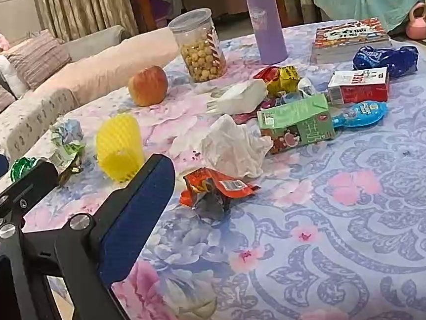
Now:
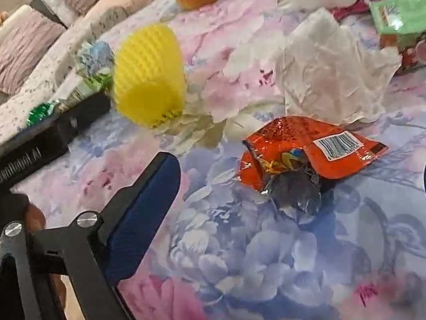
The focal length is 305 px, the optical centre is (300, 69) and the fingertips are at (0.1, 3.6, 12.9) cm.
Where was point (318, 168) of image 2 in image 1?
[219, 191]
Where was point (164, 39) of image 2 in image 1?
[132, 125]
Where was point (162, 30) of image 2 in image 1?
[131, 119]
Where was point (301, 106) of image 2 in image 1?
[215, 167]
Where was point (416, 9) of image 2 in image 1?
[283, 114]
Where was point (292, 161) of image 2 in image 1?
[208, 186]
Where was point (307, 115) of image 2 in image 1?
[218, 171]
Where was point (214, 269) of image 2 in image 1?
[163, 252]
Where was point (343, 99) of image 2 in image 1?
[238, 164]
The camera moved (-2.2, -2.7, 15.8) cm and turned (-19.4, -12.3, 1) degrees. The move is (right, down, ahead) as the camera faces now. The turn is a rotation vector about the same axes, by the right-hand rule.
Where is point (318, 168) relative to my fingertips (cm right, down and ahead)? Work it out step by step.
In image 1: (219, 191)
Lens distortion: too large to triangulate
Depth: about 13.5 cm
Right of the camera: about 0.8 cm
Down from the camera: about 4.6 cm
From the fingertips = (right, down, depth) - fingertips = (0.8, 4.6, 13.5) - (0.1, 3.6, 12.9) = (0.7, 1.0, 0.6) cm
Would closing now pinch that exact spot? maybe
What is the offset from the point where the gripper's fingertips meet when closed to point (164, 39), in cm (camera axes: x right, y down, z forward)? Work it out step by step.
In image 1: (132, 125)
Lens distortion: too large to triangulate
Depth: about 26.0 cm
Right of the camera: about -12.5 cm
Down from the camera: about -2.7 cm
From the fingertips = (right, down, depth) - fingertips = (-12.5, -2.7, 26.0) - (0.1, 3.6, 12.9) = (-12.6, -6.3, 13.1) cm
Would closing now pinch that exact spot? no
